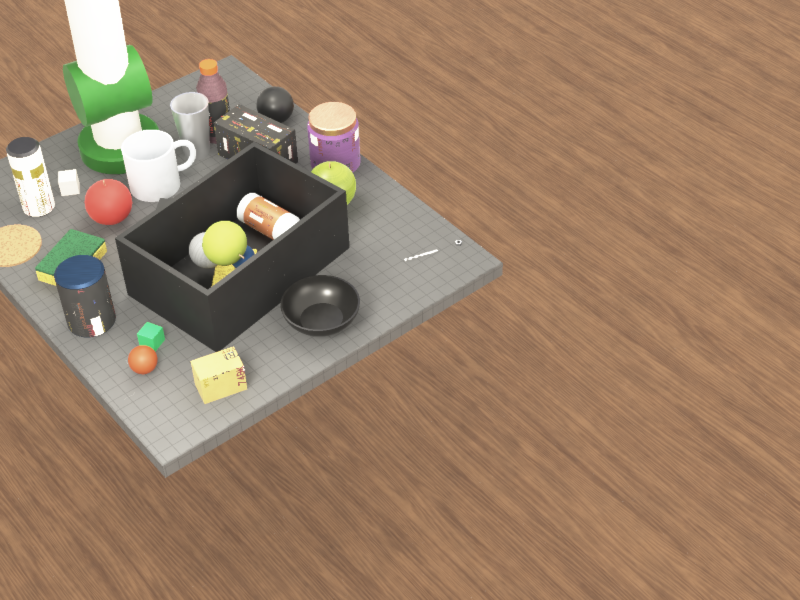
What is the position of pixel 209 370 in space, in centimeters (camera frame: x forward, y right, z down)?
(192.3, -27.2, 10.1)

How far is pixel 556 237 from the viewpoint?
3461 millimetres

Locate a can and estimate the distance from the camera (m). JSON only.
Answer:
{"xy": [85, 295], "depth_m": 1.983}

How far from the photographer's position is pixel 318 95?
3923 millimetres

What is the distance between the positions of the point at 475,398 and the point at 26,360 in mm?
1067

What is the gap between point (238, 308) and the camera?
201.0 centimetres

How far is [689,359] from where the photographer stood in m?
3.15

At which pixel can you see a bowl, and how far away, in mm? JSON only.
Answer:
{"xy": [320, 305], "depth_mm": 2081}

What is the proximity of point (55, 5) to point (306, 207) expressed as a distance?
8.051ft

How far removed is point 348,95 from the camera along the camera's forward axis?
12.861ft

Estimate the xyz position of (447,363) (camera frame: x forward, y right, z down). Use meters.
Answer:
(3.155, 0.111, 0.149)

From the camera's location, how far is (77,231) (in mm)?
2180

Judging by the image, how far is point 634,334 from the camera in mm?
3209

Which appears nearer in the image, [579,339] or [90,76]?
[90,76]

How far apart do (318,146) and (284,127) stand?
77 millimetres

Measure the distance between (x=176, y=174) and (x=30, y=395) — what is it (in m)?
1.05

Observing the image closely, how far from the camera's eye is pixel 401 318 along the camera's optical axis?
2.06m

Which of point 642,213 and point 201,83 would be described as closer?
point 201,83

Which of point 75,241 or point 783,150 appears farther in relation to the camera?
point 783,150
